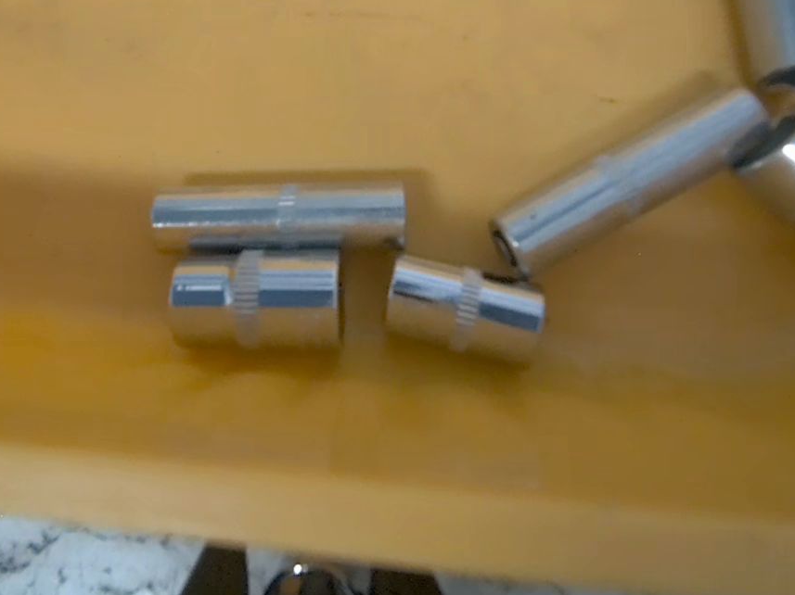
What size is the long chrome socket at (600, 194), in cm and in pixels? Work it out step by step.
Physical size ≈ 4.9 cm
Edges: (500, 250), (763, 106)
Apparent size = √((763 − 500)² + (250 − 106)²) = 300 px
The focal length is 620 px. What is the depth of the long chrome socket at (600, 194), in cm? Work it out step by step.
Distance = focal length × physical size ÷ apparent size = 620 × 4.9 ÷ 300 = 10.1 cm
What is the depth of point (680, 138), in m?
0.106
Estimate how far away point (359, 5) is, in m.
0.129
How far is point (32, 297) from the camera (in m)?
0.127
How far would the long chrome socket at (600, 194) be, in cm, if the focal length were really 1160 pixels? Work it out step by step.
Distance = focal length × physical size ÷ apparent size = 1160 × 4.9 ÷ 300 = 18.9 cm
